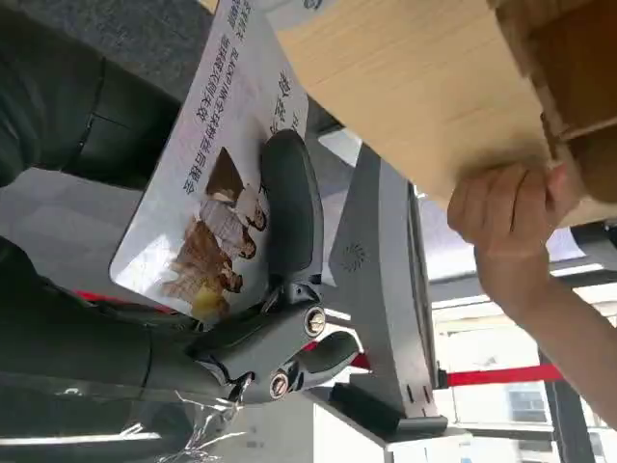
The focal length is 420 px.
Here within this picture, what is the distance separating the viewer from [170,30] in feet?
3.680

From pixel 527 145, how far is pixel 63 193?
2217 millimetres

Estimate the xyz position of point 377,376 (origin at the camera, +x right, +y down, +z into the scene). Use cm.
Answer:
(19.2, 40.8, 117.7)

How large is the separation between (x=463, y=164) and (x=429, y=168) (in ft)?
0.099

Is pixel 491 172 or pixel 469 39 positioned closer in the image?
pixel 469 39

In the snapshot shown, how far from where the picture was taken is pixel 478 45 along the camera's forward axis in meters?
0.266

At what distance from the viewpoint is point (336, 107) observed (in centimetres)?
31.5

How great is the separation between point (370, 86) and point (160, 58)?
1.111 metres

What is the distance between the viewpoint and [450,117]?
32.8 cm

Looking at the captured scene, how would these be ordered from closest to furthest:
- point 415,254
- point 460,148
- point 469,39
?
point 469,39
point 460,148
point 415,254

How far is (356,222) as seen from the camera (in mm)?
1383

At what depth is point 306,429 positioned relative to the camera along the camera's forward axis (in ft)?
9.729

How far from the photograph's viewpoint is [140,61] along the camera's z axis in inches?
47.93

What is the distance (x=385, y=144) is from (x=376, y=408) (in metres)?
0.939

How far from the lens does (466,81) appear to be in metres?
0.294

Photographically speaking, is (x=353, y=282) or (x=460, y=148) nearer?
(x=460, y=148)

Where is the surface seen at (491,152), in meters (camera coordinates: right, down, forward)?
(0.160, -0.069, 0.375)
